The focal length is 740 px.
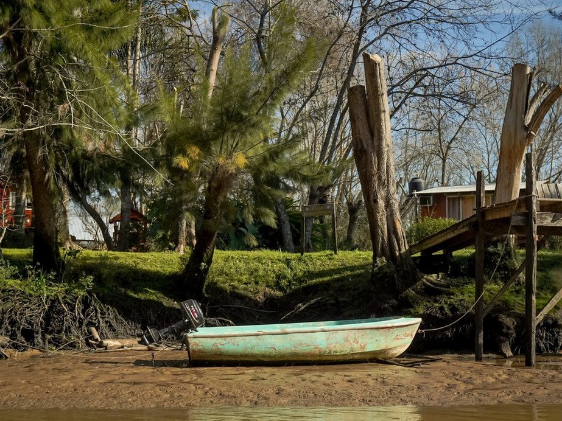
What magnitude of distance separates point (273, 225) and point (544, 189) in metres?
5.55

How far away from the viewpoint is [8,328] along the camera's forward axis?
40.0 ft

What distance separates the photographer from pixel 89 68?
12484 mm

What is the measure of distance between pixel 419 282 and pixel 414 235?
4902mm

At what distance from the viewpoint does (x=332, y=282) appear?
49.4 feet

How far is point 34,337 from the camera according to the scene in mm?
12332

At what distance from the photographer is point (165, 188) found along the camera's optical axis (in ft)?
46.0

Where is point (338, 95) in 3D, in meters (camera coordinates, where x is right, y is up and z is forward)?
(1.71, 3.39, 21.96)

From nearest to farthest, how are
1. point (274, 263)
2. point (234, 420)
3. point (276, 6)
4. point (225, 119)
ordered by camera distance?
point (234, 420), point (225, 119), point (274, 263), point (276, 6)

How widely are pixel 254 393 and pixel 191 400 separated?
0.77 meters

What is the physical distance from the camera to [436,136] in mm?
38267

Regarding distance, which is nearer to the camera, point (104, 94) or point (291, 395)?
point (291, 395)

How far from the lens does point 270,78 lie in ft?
43.5

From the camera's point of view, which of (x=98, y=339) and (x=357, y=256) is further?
(x=357, y=256)

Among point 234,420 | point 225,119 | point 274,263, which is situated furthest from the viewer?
point 274,263

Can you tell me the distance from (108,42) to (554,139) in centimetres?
2828

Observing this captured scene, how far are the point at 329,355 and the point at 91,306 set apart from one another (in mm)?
4748

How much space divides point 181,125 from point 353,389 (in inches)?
242

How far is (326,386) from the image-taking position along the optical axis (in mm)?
9362

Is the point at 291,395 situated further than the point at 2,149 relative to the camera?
No

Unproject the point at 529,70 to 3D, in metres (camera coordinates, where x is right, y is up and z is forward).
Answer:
(4.08, 2.29, 12.15)

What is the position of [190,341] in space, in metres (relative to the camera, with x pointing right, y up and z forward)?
(-1.24, -1.80, 10.21)

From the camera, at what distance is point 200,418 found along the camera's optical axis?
7.80 m
